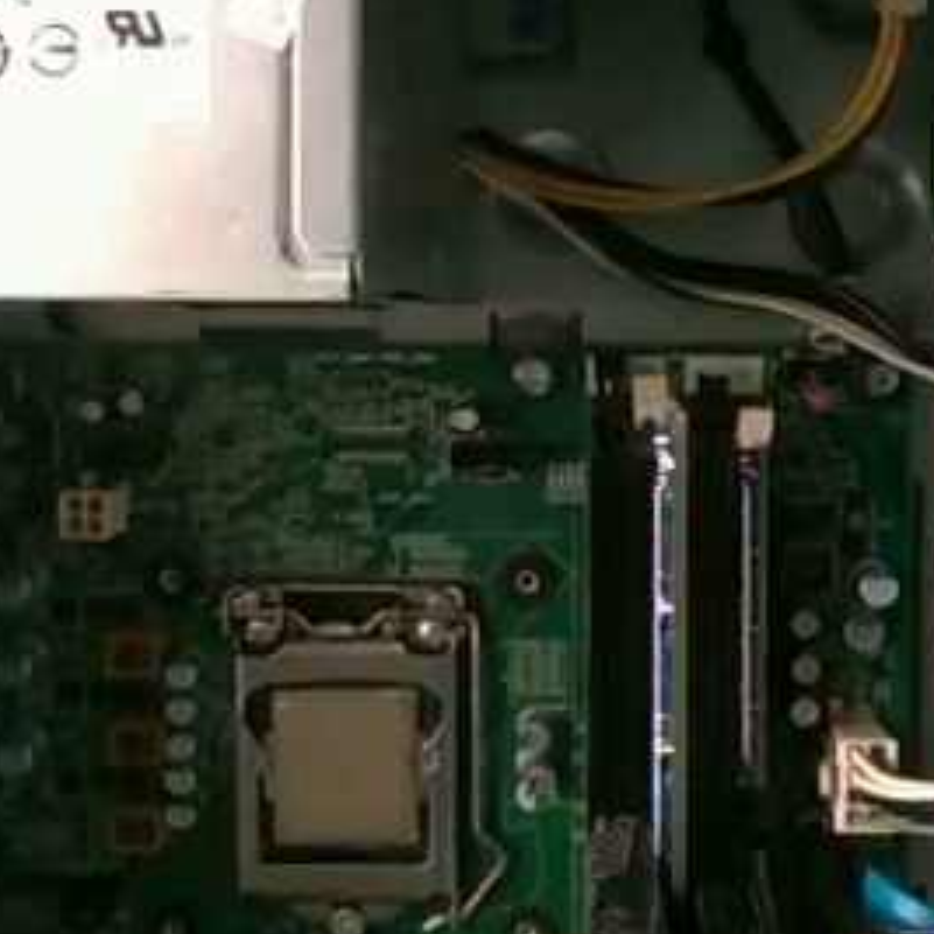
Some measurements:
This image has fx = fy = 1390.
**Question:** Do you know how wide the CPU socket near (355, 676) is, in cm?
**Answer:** 4.7 cm

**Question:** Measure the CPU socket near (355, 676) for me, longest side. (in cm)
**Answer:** 6.6 cm

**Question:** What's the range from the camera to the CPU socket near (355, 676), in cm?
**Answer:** 28.6 cm

